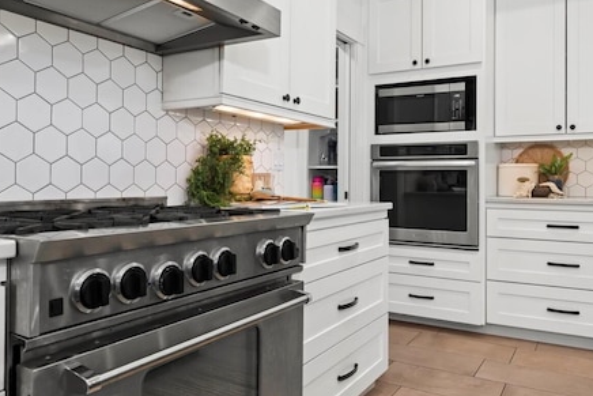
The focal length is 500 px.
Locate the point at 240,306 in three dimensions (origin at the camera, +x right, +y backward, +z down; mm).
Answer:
(-150, -1360, 289)

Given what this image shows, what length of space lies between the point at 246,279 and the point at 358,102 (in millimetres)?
2586

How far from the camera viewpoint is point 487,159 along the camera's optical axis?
11.6ft

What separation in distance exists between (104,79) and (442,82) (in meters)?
2.41

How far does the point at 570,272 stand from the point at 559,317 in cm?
30

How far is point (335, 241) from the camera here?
1972 mm

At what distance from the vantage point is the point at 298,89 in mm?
2348

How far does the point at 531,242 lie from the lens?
3.26 metres

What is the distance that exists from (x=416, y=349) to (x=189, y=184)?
6.03 feet

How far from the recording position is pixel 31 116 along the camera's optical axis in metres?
1.60

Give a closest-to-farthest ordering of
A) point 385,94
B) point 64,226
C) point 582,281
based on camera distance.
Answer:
point 64,226 < point 582,281 < point 385,94

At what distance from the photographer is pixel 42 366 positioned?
905mm

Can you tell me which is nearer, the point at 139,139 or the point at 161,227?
the point at 161,227

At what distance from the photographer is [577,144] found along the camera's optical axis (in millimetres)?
3587

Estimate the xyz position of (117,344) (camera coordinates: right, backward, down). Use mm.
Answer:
(-358, -1029, 293)

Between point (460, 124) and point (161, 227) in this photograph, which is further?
point (460, 124)

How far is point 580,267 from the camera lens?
3114 mm

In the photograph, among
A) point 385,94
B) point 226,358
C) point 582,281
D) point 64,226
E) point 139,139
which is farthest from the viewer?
point 385,94

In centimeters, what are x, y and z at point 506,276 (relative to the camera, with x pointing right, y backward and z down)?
(139, -333, 52)

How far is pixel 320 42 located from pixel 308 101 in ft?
1.07

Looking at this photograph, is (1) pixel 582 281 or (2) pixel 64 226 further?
(1) pixel 582 281

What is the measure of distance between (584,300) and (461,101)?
147cm

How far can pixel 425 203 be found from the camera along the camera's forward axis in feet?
11.6
